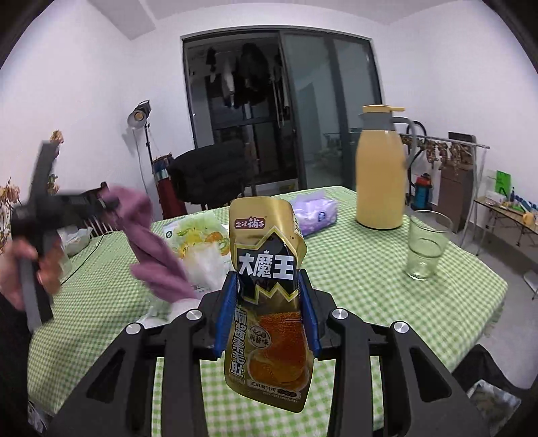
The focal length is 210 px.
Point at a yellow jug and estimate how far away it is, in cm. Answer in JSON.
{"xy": [382, 164], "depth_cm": 41.6}
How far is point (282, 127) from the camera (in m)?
3.227
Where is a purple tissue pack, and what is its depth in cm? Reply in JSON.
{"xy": [316, 211], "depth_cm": 49.6}
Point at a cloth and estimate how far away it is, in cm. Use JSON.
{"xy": [159, 269], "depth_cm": 27.0}
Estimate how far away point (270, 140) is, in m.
3.546
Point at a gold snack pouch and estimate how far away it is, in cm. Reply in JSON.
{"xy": [268, 357], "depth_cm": 9.6}
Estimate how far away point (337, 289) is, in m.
0.318
